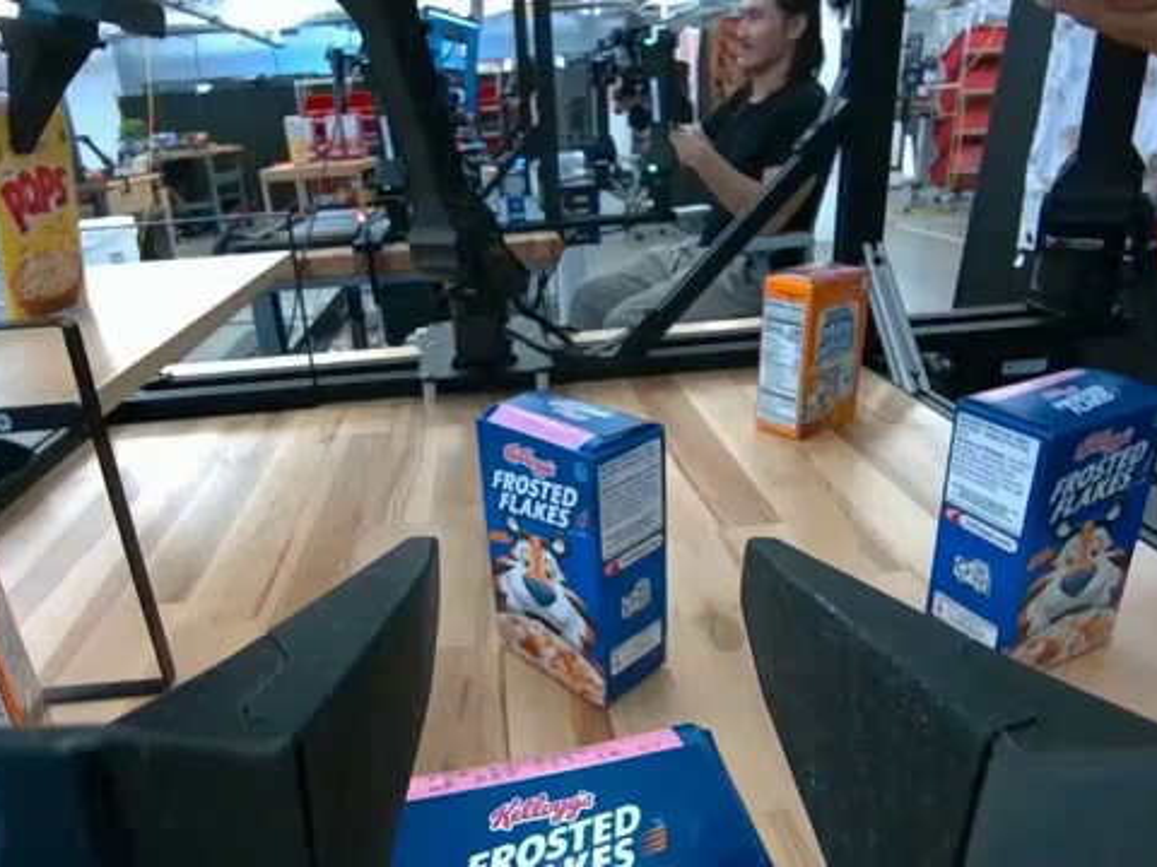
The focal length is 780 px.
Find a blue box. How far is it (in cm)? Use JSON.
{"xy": [625, 803], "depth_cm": 13.7}
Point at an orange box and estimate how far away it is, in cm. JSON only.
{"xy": [818, 292], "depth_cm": 55.3}
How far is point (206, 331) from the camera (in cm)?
46.2
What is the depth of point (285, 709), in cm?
6.1
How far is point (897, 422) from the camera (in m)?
0.618
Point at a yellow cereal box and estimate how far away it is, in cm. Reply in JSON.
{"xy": [3, 193], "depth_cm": 45.1}
